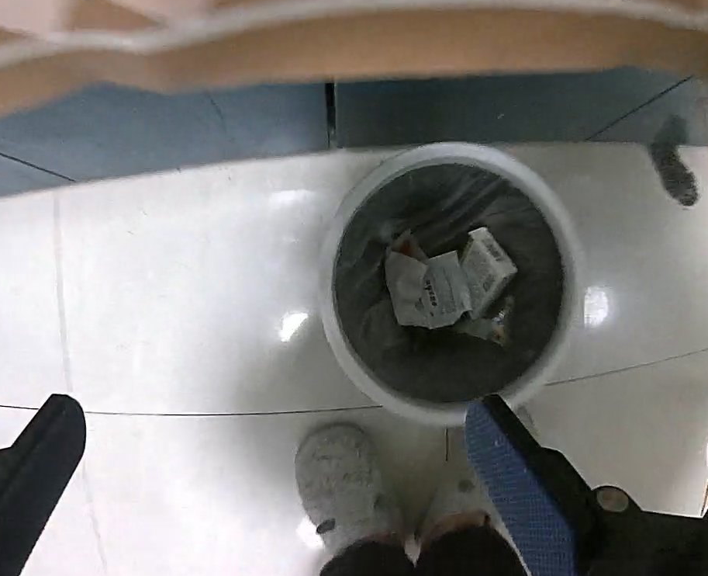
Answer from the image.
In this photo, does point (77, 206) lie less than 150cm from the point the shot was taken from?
Yes
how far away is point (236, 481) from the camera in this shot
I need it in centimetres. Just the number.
64.4
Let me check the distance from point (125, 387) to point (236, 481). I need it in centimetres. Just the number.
21.6
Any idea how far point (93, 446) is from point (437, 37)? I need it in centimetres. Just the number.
71.8
